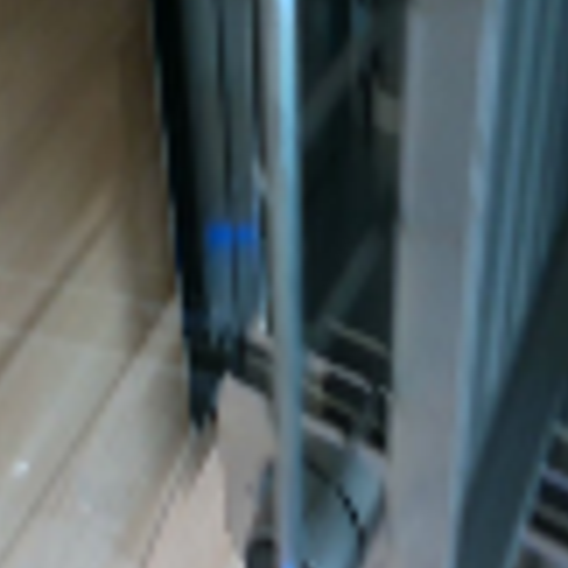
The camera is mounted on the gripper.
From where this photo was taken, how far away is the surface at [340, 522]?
25.9 centimetres

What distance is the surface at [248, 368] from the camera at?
26.7 centimetres

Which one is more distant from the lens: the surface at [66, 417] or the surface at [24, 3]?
the surface at [66, 417]

